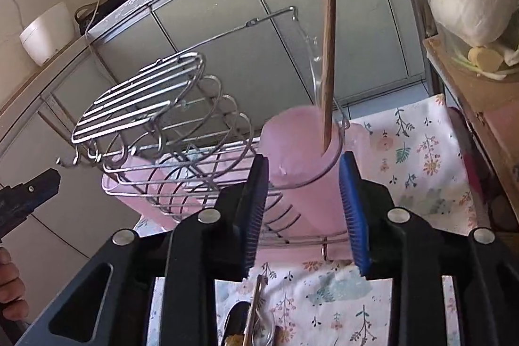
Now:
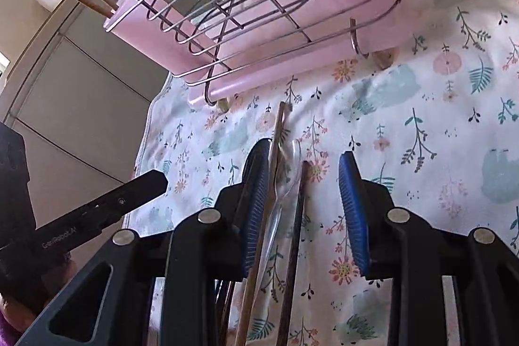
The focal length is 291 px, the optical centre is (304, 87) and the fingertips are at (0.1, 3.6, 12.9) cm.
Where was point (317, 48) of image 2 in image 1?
[293, 247]
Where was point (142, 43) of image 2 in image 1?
[135, 206]
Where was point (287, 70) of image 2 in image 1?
[266, 256]
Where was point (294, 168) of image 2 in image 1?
[268, 329]
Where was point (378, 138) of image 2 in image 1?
[334, 322]
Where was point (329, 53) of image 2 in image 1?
[303, 253]
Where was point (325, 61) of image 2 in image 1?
[299, 259]
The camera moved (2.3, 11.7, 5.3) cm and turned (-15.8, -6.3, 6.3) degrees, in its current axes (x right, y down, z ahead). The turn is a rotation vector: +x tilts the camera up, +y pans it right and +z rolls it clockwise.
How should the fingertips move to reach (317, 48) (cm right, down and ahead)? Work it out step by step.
Same point in image 1: (293, 247)
Lens distortion: too large to triangulate
Estimated depth ≈ 23.9 cm
Right of the camera = (x − centre x) × depth ÷ focal length = (317 − 304) × 23.9 ÷ 291 = 1.1 cm
Down from the camera = (y − centre y) × depth ÷ focal length = (48 − 87) × 23.9 ÷ 291 = -3.2 cm
Offset = (right, down, depth) − fingertips = (1.1, -3.2, 23.9) − (0.1, 3.6, 12.9) = (1.0, -6.8, 11.0) cm
Between the fingers? no
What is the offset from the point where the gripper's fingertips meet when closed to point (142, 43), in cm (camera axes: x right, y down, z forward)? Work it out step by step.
Same point in image 1: (135, 206)
Lens distortion: too large to triangulate
Estimated depth ≈ 26.0 cm
Right of the camera ≈ -16.5 cm
Down from the camera ≈ -4.5 cm
Offset = (right, down, depth) − fingertips = (-16.5, -4.5, 26.0) − (0.1, 3.6, 12.9) = (-16.6, -8.1, 13.1) cm
Between the fingers? no
